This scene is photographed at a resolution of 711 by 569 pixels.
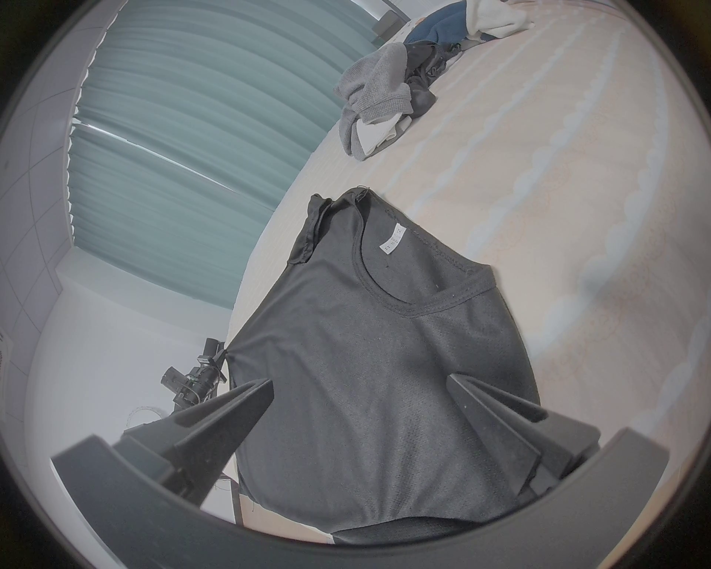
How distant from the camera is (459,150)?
15.6 cm

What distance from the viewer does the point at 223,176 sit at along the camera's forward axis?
122.7 centimetres

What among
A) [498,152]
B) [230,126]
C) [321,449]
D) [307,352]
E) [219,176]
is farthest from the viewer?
[219,176]

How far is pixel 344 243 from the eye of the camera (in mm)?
255

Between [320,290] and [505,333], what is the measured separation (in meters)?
0.219

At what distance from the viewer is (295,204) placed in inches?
27.24

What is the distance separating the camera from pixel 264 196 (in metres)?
1.450

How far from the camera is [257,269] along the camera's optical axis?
84.5 centimetres

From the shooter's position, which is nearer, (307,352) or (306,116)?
(307,352)

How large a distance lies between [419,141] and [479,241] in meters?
0.187

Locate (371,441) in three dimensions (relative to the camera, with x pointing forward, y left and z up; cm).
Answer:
(11.8, -1.2, -11.6)

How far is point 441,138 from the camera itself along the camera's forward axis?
18.2 cm

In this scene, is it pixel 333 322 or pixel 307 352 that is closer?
pixel 333 322

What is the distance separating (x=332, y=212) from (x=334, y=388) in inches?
10.47

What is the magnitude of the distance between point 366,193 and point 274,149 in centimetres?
144.9

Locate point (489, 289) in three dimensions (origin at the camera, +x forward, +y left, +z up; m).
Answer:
(0.102, -0.082, -0.003)

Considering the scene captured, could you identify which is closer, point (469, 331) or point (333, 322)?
point (469, 331)

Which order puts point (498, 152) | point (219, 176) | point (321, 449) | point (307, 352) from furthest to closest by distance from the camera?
point (219, 176) → point (307, 352) → point (321, 449) → point (498, 152)

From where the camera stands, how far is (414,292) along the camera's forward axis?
5.74 inches

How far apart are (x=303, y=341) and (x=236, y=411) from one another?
0.637ft

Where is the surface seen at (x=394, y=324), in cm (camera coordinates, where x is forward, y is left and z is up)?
(14.8, -3.1, -3.2)

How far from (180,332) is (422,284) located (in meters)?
2.821

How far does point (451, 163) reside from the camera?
0.161 meters
